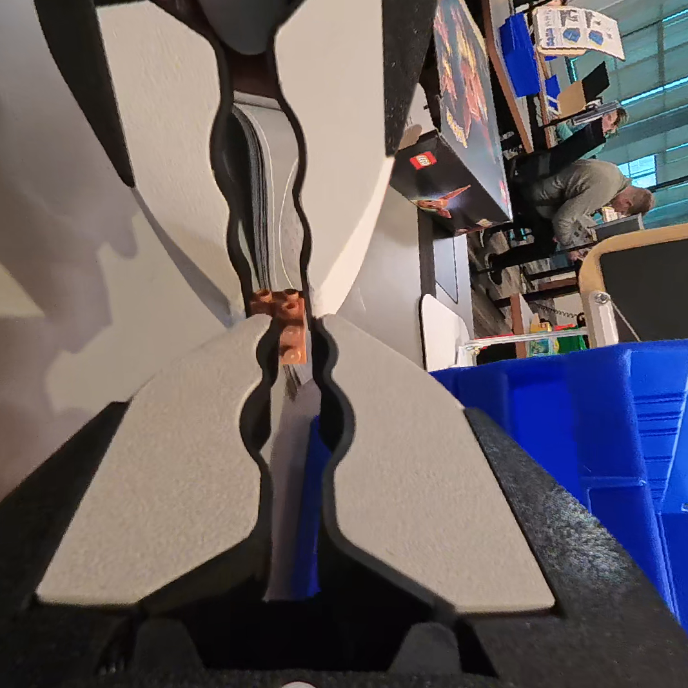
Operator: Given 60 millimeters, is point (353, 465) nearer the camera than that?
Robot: no
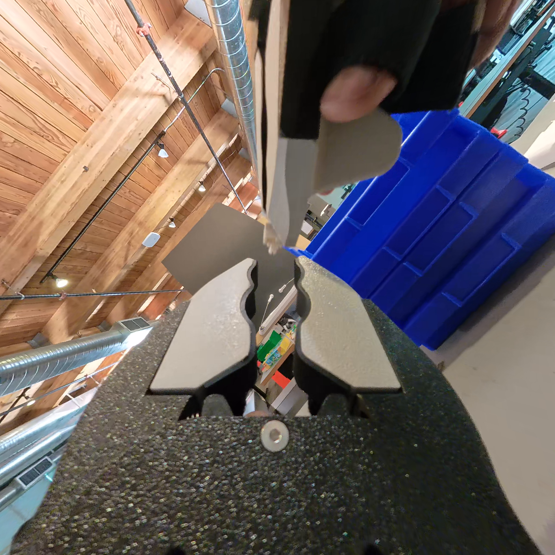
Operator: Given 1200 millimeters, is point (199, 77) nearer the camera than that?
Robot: no
